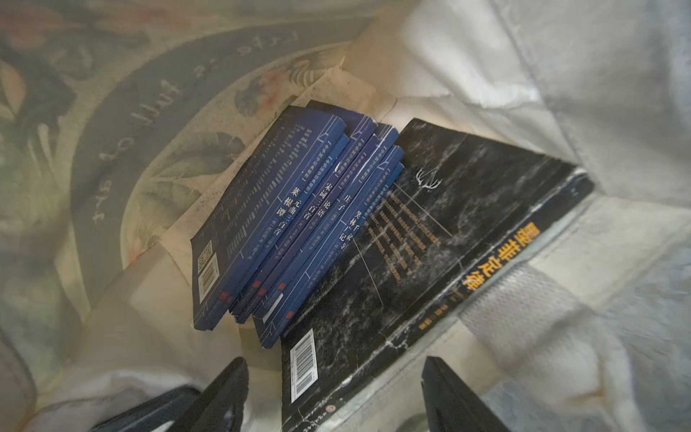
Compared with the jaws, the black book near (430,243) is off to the right.
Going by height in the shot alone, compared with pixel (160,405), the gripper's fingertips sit higher.
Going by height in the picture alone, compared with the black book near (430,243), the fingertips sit lower.
